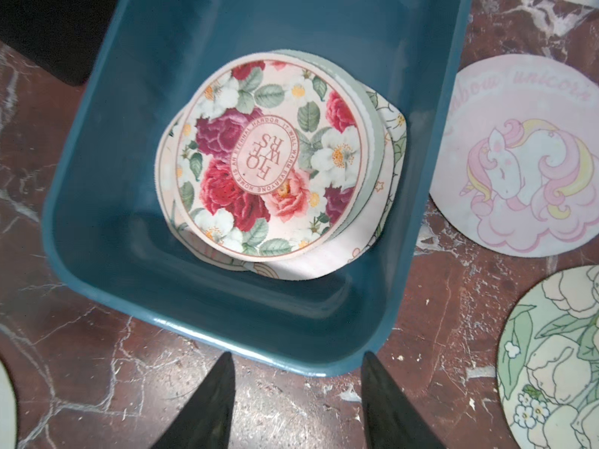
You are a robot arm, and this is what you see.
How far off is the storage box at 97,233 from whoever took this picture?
0.200m
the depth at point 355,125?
0.214m
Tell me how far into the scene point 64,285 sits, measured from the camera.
0.241m
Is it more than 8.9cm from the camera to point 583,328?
yes
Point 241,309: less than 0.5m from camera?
yes
